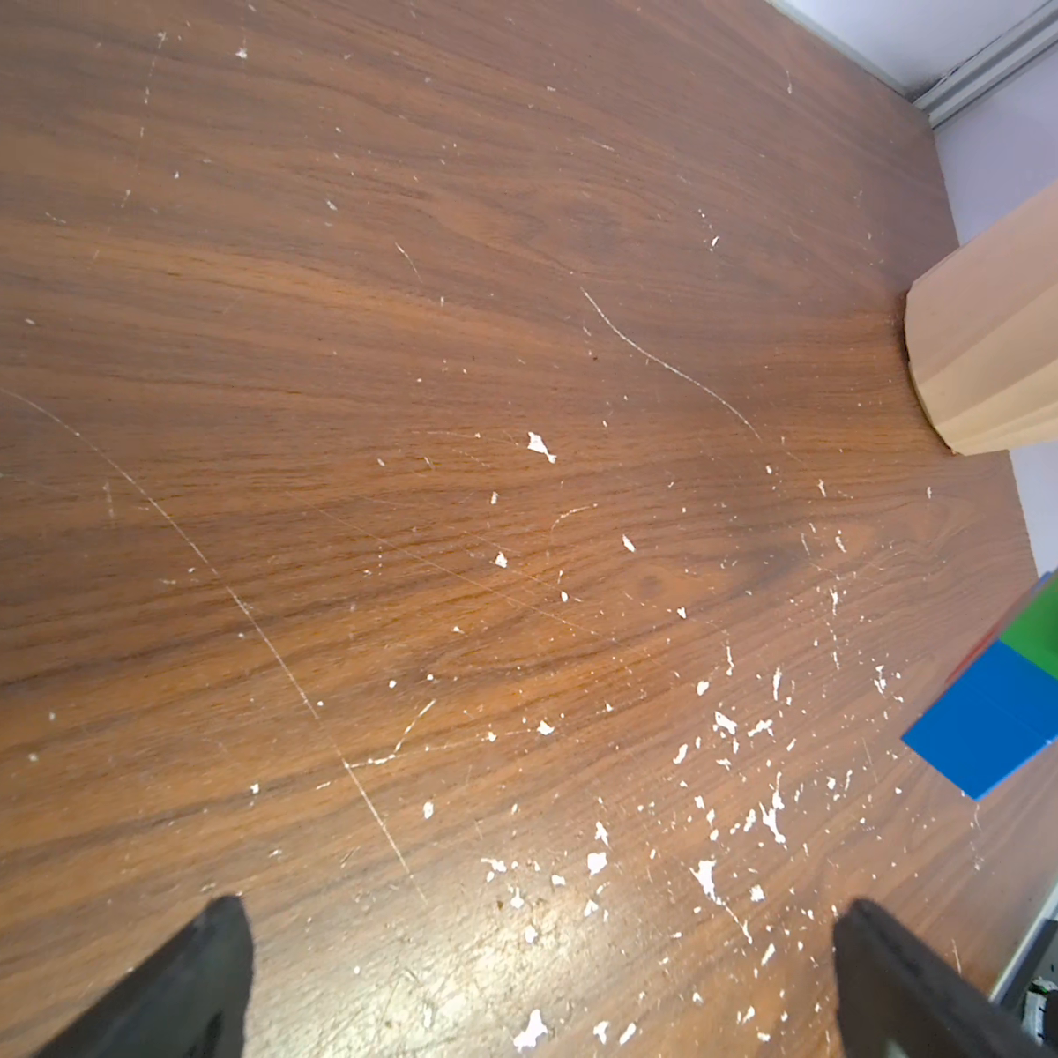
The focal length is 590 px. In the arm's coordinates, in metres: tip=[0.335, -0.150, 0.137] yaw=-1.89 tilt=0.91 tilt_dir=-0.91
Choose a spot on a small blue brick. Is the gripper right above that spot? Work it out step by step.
Small blue brick: at (1002, 714)
Where the gripper would land: (318, 811)
Error right in the picture ≈ 0.200 m
Error up in the picture ≈ 0.026 m
Picture right, in the arm's axes = (cos(yaw), sin(yaw)) = (cos(-1.89), sin(-1.89)) = (-0.314, -0.949)
Picture up, in the arm's axes = (-sin(yaw), cos(yaw)) = (0.949, -0.314)
Move = error right × picture right + error up × picture up = 0.200 × (-0.314, -0.949) + 0.026 × (0.949, -0.314) = (-0.038, -0.198) m
New position = tip + move = (0.335, -0.150) + (-0.038, -0.198) = (0.297, -0.348) m
Distance to move = √((-0.038)² + (-0.198)²) = 0.202 m
Lined up (within 0.02 m)? 0.202 ≥ 0.02, so no
